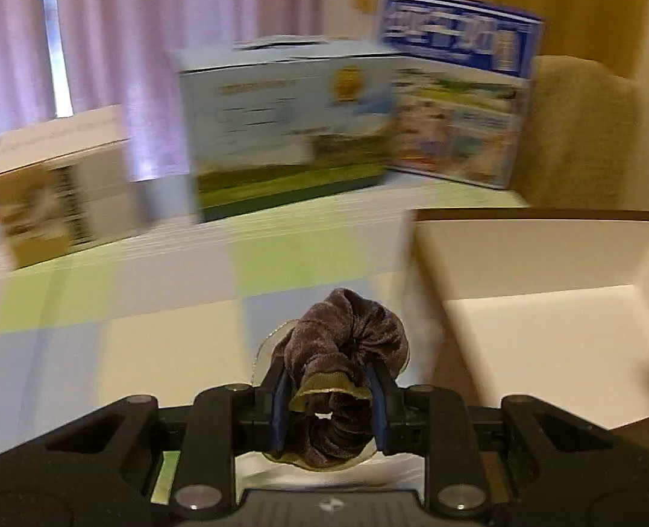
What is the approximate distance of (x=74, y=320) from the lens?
16.73 inches

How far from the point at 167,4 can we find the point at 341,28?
56.7 centimetres

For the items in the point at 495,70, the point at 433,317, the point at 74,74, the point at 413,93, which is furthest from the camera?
the point at 74,74

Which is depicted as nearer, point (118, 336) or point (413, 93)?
point (118, 336)

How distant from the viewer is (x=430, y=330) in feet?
1.140

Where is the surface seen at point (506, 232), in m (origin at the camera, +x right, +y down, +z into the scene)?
(0.181, -0.031, 0.423)

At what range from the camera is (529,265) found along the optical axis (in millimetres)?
456

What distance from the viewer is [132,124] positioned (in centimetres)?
136.8

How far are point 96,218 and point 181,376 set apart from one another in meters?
0.240

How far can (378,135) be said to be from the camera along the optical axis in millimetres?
600

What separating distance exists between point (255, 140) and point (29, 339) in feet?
1.141

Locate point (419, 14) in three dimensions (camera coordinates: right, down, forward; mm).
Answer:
(128, -339, 538)

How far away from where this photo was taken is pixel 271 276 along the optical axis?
497 mm

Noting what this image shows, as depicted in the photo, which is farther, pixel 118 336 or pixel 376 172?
pixel 376 172

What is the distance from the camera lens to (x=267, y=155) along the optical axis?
0.546m

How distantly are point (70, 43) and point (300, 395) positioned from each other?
146.4 centimetres

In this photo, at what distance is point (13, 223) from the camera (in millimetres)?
437

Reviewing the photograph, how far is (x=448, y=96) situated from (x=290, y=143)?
0.244 m

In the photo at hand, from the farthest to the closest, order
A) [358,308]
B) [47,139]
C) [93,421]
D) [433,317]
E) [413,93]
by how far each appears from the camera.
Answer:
[413,93] > [47,139] > [433,317] > [358,308] > [93,421]

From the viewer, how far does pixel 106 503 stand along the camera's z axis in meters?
0.054

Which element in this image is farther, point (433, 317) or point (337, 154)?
point (337, 154)

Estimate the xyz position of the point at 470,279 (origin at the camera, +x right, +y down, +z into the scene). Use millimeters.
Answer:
(154, 17, 459)

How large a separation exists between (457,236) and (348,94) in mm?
242
